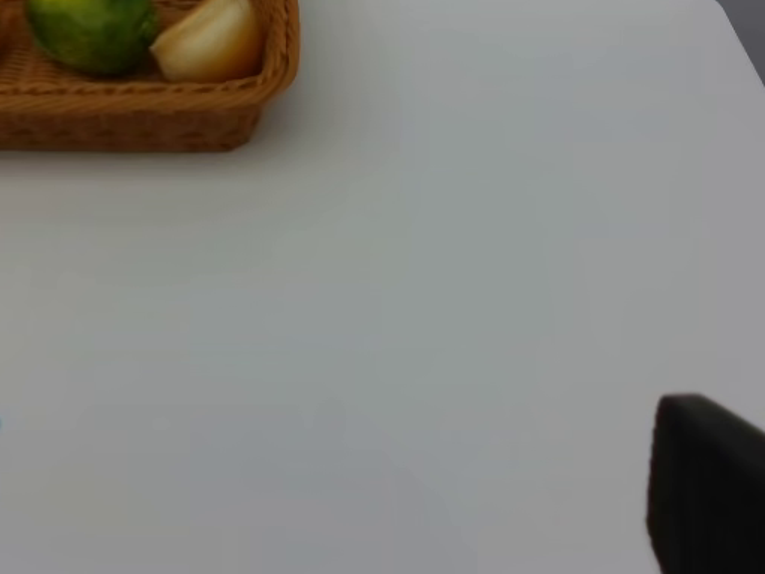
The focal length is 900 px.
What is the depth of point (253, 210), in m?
0.517
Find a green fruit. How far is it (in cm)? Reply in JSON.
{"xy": [92, 15], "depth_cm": 53.4}
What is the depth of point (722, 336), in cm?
45.2
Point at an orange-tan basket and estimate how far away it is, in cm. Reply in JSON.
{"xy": [21, 102], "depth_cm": 48.2}
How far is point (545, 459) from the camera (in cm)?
40.4
